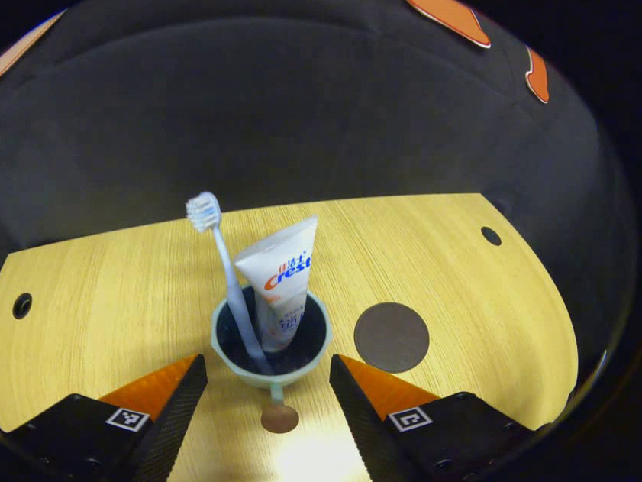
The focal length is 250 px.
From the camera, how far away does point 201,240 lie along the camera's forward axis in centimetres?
32.3

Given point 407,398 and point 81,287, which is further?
point 81,287

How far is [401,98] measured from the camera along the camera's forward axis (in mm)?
260

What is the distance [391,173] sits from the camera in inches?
15.06

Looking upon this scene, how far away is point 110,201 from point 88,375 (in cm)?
27.9

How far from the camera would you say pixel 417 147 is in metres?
0.347

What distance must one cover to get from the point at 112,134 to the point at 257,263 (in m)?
0.262

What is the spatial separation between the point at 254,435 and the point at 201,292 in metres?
0.205

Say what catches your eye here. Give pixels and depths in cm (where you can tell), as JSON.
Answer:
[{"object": "pale green cup", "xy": [271, 373]}, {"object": "light blue toothbrush", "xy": [231, 278], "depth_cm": 14.5}, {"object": "wooden desktop", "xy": [95, 308], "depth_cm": 20.6}, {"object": "round dark coaster", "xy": [391, 338], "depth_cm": 27.1}, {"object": "white toothpaste tube", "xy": [281, 282], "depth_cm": 11.9}]

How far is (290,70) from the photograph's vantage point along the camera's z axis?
0.197 m

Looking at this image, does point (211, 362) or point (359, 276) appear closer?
point (211, 362)

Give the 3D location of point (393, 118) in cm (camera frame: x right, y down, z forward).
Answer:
(10.9, -18.8, 28.6)

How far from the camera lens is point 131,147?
20.3 centimetres

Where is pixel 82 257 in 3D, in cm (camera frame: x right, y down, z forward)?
(-37.5, 2.4, 25.0)

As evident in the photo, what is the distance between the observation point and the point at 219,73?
175 mm

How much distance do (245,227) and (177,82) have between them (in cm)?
25.1

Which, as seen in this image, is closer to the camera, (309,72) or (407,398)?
(407,398)

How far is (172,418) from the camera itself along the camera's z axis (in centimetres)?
6.2
